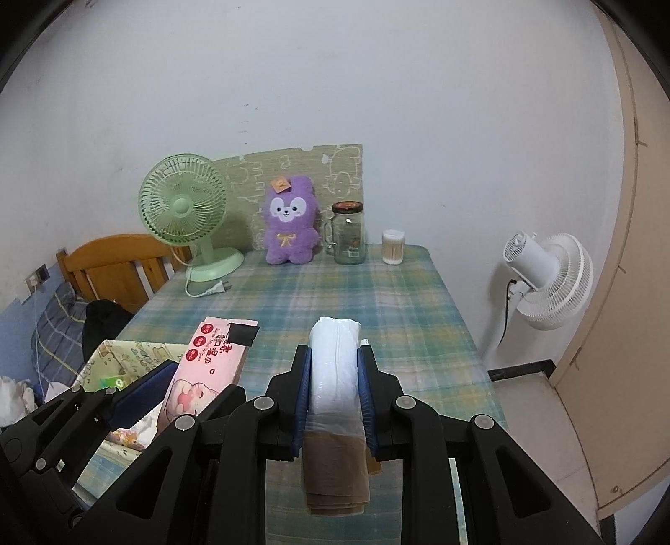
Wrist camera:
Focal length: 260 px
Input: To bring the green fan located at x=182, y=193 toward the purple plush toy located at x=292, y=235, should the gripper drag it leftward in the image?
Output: No
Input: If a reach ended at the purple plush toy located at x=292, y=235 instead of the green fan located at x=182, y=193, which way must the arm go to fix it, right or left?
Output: Left
